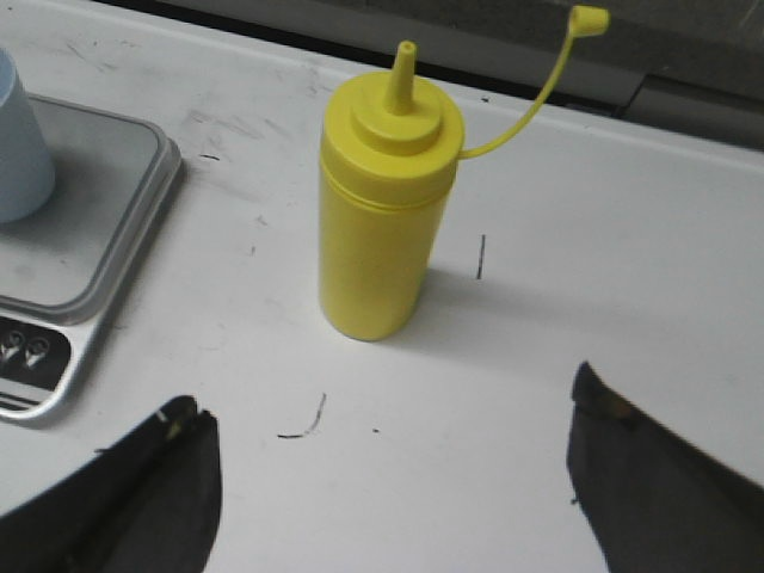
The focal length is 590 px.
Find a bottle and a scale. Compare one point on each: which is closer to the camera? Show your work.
Bottle: pixel (394, 128), depth ≈ 23.6 cm
Scale: pixel (69, 256), depth ≈ 34.0 cm
Compare the depths: 23.6 < 34.0
Closer: bottle
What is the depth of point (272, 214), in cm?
41.4
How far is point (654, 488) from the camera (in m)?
0.08
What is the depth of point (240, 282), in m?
0.38
